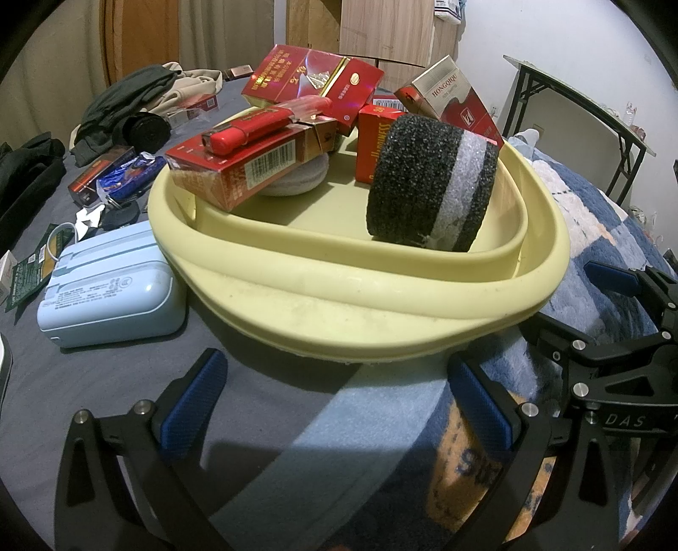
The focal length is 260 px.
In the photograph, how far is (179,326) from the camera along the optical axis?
4.39 inches

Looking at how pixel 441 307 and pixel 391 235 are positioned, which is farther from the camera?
pixel 391 235

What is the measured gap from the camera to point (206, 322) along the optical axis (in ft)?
0.382

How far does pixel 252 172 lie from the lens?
104 mm

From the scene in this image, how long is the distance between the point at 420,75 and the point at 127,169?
0.903ft

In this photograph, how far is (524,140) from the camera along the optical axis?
25.5cm

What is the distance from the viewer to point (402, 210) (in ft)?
0.283

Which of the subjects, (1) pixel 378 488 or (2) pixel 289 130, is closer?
(1) pixel 378 488

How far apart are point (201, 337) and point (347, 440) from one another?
0.258 ft

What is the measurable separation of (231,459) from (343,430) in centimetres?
4.6

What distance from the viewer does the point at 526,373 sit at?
0.099 m

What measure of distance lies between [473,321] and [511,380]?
64 mm

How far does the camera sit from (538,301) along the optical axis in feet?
0.227

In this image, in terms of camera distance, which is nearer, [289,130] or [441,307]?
[441,307]

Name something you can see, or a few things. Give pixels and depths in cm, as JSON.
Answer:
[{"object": "light blue case", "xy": [110, 288], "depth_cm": 9.0}, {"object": "blue wrapper", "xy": [127, 173], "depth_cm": 18.8}, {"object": "yellow basin", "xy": [339, 296], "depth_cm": 7.0}, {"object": "black foam roll", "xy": [428, 186], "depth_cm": 8.0}]

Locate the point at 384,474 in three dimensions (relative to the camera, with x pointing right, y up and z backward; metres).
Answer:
(0.019, -0.070, -0.077)

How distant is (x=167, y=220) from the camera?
0.090m

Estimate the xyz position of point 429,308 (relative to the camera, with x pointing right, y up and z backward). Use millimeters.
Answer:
(25, -7, -67)
